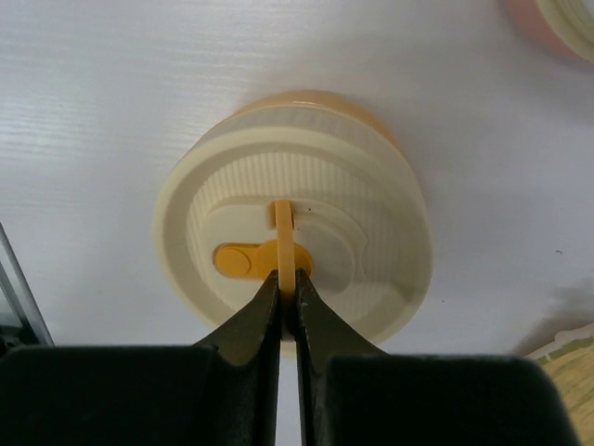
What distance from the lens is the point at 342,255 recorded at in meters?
0.145

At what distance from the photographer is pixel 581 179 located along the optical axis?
179mm

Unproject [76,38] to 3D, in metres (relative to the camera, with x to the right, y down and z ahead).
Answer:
(-0.108, -0.092, 0.177)

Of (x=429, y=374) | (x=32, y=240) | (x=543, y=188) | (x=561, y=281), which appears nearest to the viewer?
(x=429, y=374)

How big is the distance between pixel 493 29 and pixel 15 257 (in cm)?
32.5

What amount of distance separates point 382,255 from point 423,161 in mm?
67

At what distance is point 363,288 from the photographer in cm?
15.5

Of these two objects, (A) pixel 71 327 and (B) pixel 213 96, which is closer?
(B) pixel 213 96

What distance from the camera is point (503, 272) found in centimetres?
21.2

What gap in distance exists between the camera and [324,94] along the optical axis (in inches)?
6.88

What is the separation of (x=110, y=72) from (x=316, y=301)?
6.33 inches

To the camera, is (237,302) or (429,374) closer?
(429,374)

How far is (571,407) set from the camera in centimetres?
25.1

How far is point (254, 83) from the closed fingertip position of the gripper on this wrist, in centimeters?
9.5

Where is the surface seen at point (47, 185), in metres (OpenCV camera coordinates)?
(-0.155, -0.025, 0.224)

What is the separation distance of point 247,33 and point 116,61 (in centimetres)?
6.9

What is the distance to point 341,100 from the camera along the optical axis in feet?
0.570

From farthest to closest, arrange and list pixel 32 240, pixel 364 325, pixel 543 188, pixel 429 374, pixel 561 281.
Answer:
pixel 32 240, pixel 561 281, pixel 543 188, pixel 364 325, pixel 429 374

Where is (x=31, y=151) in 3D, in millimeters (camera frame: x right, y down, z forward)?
(-158, -44, 214)

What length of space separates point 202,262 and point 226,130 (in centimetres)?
6.1

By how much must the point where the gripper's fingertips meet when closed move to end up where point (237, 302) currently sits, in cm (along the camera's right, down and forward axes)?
(-2.4, 1.5, 1.8)

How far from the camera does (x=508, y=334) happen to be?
23.5cm

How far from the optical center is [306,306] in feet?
0.339

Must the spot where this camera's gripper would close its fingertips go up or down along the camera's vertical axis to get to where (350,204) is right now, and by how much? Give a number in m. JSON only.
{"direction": "up", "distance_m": 0.028}

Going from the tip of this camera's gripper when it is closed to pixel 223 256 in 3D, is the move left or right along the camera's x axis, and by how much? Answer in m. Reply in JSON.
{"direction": "left", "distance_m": 0.027}

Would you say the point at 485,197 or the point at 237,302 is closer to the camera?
the point at 237,302

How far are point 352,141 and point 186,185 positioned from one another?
0.212 ft
